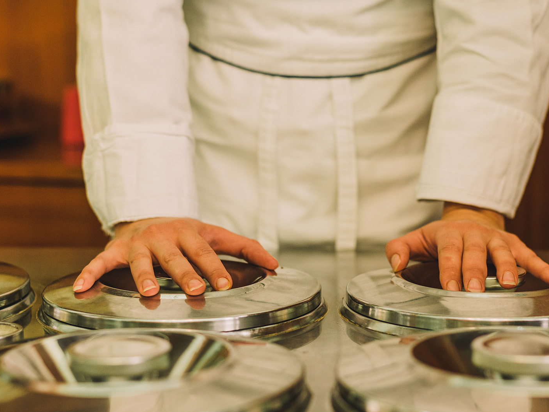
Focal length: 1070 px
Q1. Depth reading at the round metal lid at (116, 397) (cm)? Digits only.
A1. 59.3

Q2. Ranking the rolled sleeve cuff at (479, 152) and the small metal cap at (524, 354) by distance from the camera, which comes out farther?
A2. rolled sleeve cuff

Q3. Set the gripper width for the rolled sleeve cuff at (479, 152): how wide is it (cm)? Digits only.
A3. 13.6

